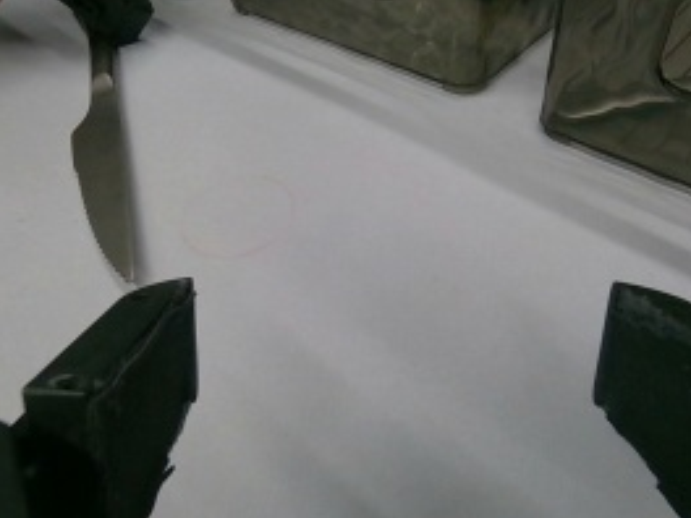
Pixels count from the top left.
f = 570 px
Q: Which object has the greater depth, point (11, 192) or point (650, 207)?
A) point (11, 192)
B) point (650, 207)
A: A
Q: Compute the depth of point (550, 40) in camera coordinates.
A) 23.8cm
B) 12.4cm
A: A
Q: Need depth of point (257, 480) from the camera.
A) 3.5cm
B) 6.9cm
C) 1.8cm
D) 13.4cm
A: D
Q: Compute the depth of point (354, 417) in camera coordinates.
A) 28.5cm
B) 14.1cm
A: B
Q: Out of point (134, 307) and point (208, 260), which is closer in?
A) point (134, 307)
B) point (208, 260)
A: A
